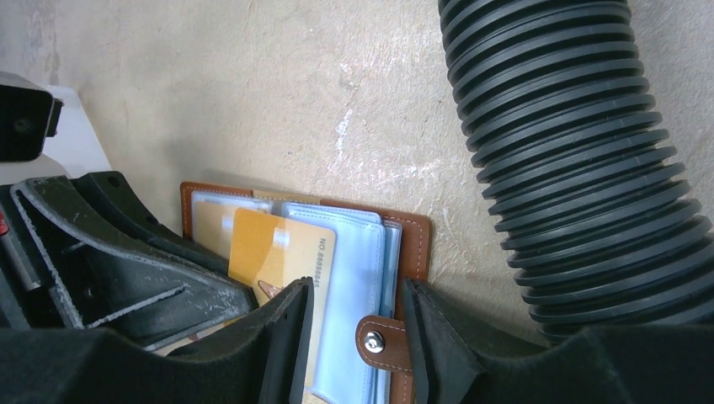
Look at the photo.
What distance separates the point at (546, 27) from the camera? No need to be exact.
=> Somewhere near 9 cm.
Compute the norm of the vector from the point at (174, 58) to the point at (546, 27). No need to be exact.
=> Looks like 24 cm.
Is the point at (525, 250) farther from the camera than the point at (174, 58), or is it the other way around?
=> the point at (174, 58)
need distance the point at (319, 94) to the point at (142, 56)
No need to be exact.
=> I get 18 cm.
Looking at this photo, what's the depth of the point at (319, 94)? No need to be exact.
=> The point at (319, 94) sits about 18 cm away.
Give me the range from the camera to the point at (142, 56). No need to be exact.
=> It's 27 cm away.
